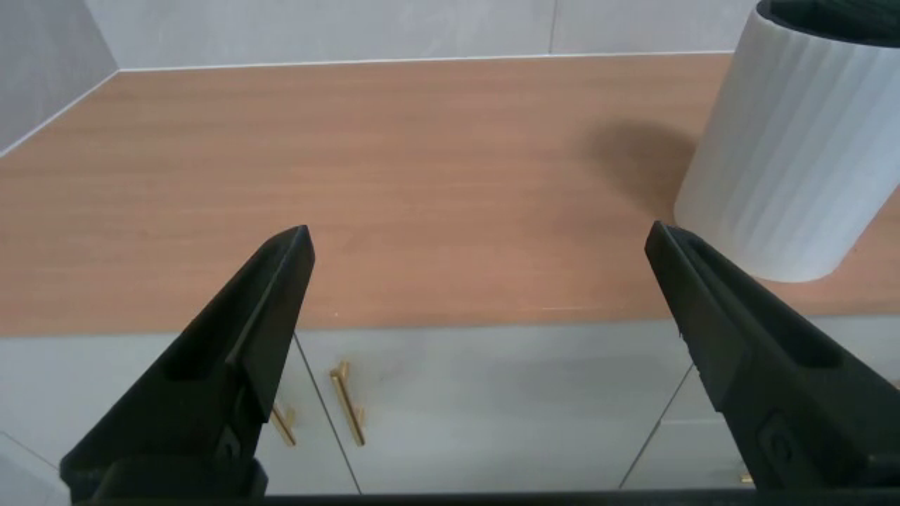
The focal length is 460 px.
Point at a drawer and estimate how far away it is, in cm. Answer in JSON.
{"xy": [511, 408], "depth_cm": 53.8}
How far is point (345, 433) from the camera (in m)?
0.57
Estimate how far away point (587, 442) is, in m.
0.61
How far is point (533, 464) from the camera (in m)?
0.67
